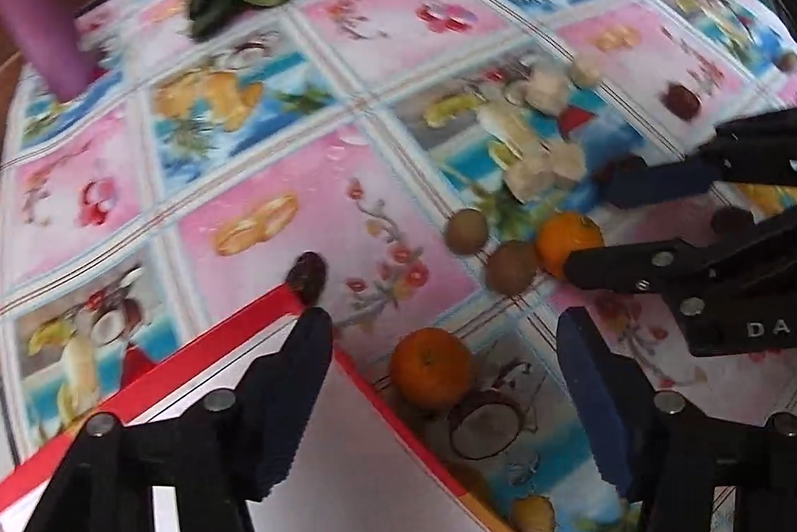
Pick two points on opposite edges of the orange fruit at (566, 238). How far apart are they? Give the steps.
True size: about 3.0 cm
Endpoints: (540, 261), (591, 219)
Apparent size = sqrt((591 - 540)^2 + (261 - 219)^2) = 66 px
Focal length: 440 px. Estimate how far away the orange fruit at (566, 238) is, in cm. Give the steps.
Depth = focal length * true size / apparent size = 440 * 3.0 / 66 = 20.0 cm
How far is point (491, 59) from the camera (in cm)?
28.8
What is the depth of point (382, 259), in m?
0.212
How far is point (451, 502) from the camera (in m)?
0.148
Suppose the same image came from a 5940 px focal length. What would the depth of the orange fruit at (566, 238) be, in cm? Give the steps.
Depth = focal length * true size / apparent size = 5940 * 3.0 / 66 = 270.0 cm
